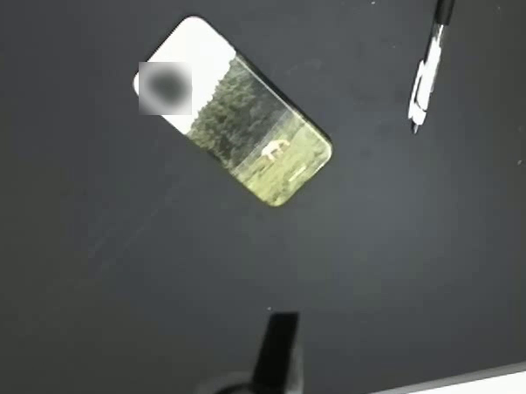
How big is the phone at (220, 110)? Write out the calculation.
Real span ≈ 14.9 cm
Opposite edges: (157, 49), (300, 187)
Apparent span = √((300 - 157)² + (187 - 49)²) = 199 px
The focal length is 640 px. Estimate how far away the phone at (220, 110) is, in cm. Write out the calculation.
Depth = focal length · real span / apparent span = 640 · 14.9 / 199 = 47.9 cm
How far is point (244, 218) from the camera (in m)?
0.55
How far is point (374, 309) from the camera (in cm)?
60.9
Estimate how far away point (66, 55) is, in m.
0.47
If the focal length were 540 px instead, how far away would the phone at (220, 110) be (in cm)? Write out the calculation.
Depth = focal length · real span / apparent span = 540 · 14.9 / 199 = 40.4 cm
